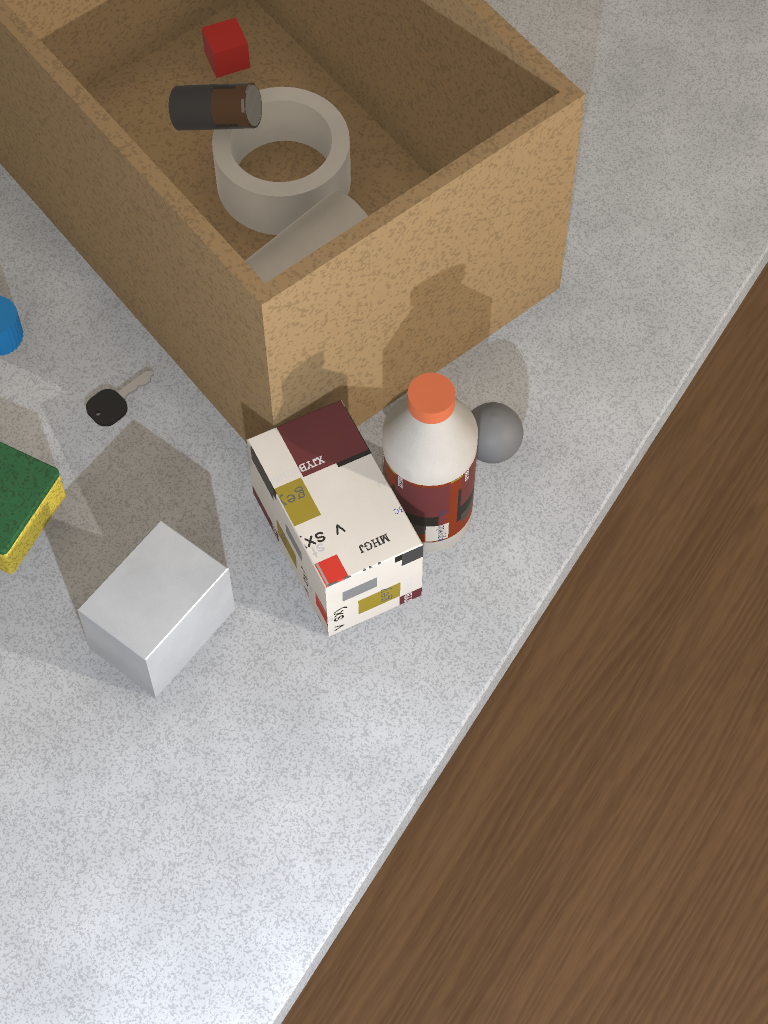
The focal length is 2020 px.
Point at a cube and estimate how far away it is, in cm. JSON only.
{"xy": [226, 47], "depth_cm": 156.2}
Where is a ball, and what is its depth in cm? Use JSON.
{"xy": [497, 432], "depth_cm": 139.1}
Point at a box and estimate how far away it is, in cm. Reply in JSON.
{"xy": [157, 608], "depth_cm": 130.3}
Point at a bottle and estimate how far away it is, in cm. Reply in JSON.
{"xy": [432, 460], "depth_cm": 128.9}
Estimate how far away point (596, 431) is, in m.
1.437
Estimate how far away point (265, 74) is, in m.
1.586
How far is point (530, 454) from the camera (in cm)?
142.9
